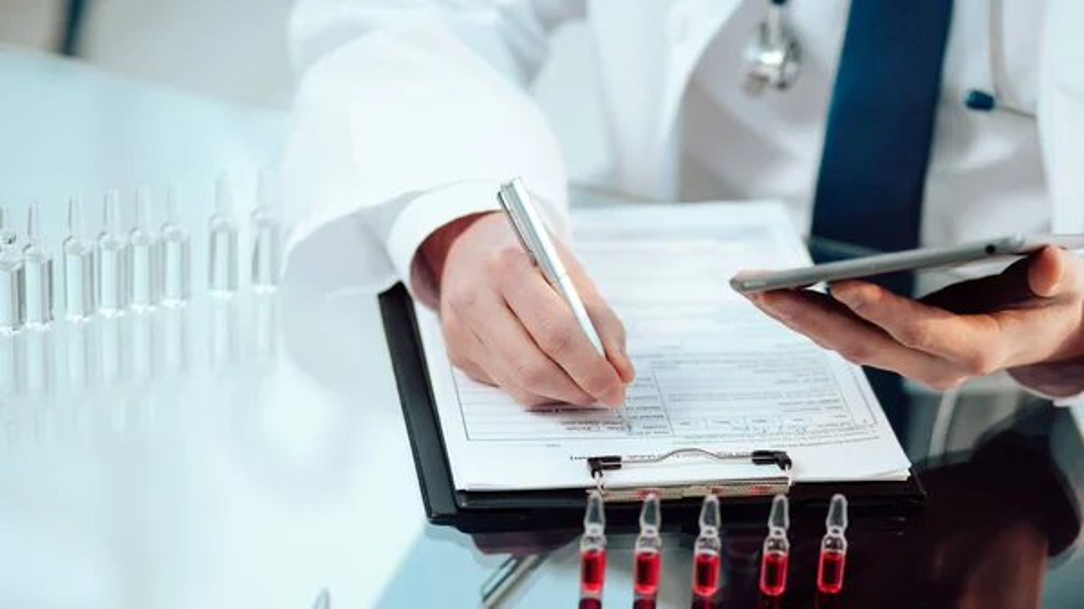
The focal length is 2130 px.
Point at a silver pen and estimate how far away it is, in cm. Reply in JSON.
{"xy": [546, 255], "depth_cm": 101.6}
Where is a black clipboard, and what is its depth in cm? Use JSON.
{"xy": [575, 501], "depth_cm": 96.7}
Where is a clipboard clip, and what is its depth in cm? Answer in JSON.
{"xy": [712, 488], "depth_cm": 96.8}
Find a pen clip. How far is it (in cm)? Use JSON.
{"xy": [515, 221], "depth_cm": 101.7}
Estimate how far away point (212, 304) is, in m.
1.193
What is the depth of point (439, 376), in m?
1.054
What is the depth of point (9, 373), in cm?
109.7
